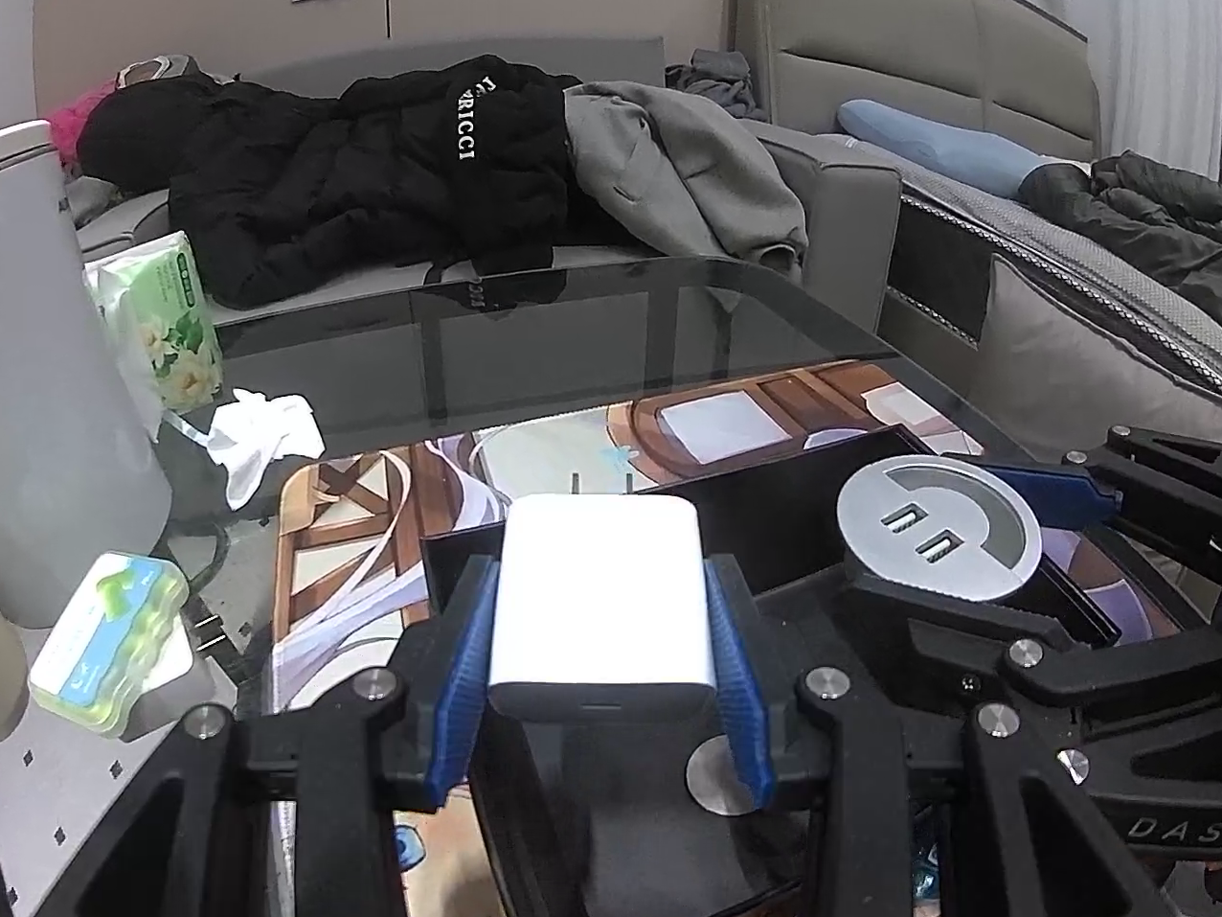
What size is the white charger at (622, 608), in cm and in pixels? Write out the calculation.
Real size ~ 3.8 cm
Edges: (496, 608), (707, 608)
Size in pixels = 707 - 496 = 211 px
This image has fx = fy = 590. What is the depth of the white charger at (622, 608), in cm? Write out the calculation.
Depth = focal length * real size / size in pixels = 590 * 3.8 / 211 = 10.6 cm
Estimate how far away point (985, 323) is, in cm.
70.0
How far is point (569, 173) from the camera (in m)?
0.785
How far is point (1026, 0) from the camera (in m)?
1.370
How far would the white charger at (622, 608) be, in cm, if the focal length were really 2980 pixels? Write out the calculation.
Depth = focal length * real size / size in pixels = 2980 * 3.8 / 211 = 53.7 cm
